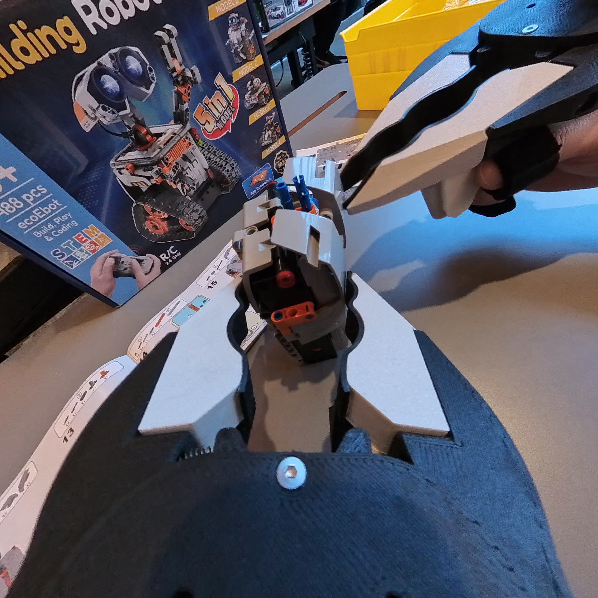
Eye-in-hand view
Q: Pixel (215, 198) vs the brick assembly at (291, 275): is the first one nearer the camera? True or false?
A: False
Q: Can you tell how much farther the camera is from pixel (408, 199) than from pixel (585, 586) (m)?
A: Around 0.167m
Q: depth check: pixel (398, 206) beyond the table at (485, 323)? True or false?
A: True
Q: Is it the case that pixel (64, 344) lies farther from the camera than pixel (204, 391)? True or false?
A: True
